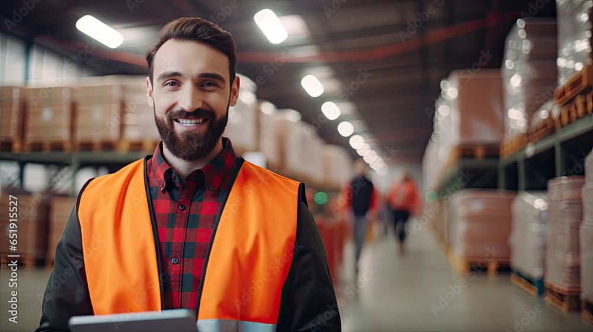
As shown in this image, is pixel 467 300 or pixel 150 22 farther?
pixel 467 300

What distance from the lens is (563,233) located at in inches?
154

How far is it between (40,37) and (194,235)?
2.87 meters

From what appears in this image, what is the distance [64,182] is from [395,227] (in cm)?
682

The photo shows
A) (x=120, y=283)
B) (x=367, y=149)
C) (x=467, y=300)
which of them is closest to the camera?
(x=120, y=283)

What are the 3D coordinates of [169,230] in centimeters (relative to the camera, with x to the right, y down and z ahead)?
(-47, 24, 165)

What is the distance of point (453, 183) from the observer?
8703 millimetres

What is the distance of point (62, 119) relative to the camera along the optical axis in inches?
205

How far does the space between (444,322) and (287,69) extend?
775 centimetres

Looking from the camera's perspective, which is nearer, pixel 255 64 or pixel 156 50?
pixel 156 50

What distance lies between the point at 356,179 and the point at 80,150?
378cm

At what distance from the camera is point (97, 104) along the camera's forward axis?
525 cm

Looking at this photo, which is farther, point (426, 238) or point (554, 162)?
point (426, 238)

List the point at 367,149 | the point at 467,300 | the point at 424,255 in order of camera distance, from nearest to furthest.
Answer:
1. the point at 467,300
2. the point at 424,255
3. the point at 367,149

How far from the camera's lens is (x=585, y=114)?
3.44 m

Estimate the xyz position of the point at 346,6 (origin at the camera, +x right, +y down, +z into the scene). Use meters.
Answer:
(0.55, -1.75, 4.88)

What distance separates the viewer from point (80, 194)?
168cm

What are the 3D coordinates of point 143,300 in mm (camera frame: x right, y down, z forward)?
(-530, 466, 1551)

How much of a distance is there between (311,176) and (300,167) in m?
1.13

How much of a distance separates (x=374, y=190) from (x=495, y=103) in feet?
7.24

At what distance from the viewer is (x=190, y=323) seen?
3.96 ft

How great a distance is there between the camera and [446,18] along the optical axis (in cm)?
775

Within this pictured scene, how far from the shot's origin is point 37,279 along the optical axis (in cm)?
376
